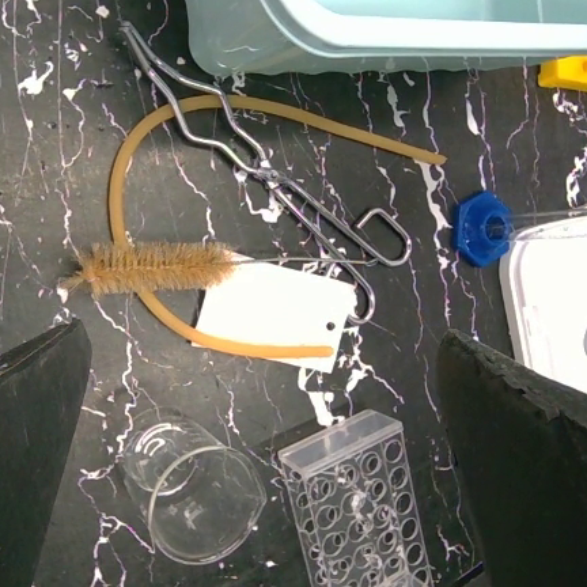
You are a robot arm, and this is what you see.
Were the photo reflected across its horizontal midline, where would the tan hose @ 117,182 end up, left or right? left
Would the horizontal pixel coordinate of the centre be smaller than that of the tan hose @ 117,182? no
